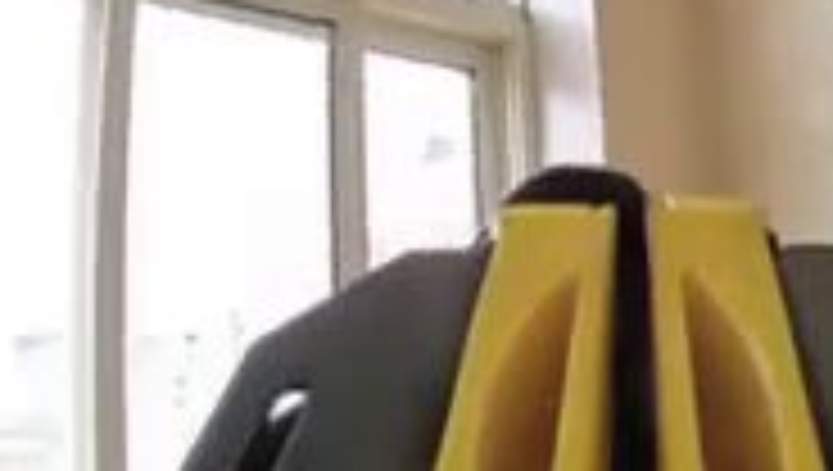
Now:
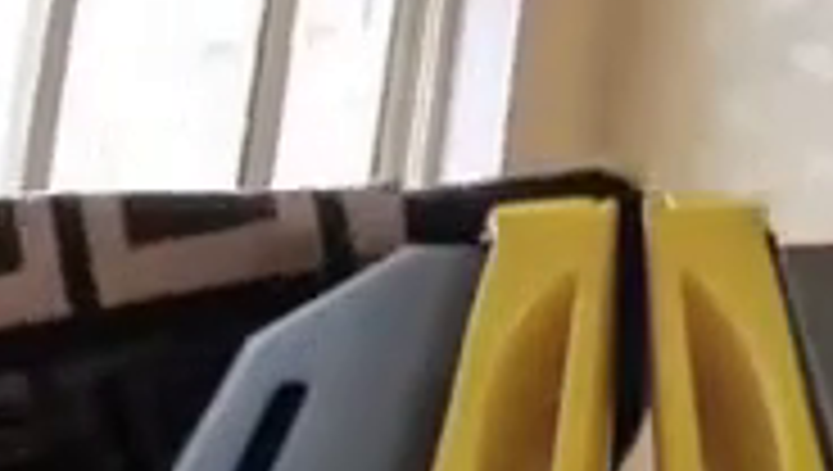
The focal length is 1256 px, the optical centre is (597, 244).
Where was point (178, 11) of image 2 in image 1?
[237, 191]
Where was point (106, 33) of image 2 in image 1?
[161, 225]
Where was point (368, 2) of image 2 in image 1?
[441, 151]
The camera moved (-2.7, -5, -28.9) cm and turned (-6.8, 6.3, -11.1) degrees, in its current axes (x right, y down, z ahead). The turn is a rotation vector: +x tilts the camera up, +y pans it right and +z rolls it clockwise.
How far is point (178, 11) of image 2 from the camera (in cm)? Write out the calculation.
Same point in image 1: (237, 191)
Lens distortion: too large to triangulate
Depth by eye ~ 299.1 cm
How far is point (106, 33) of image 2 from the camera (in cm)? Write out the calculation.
Same point in image 1: (161, 225)
Lens distortion: too large to triangulate
Depth by eye ~ 282.8 cm
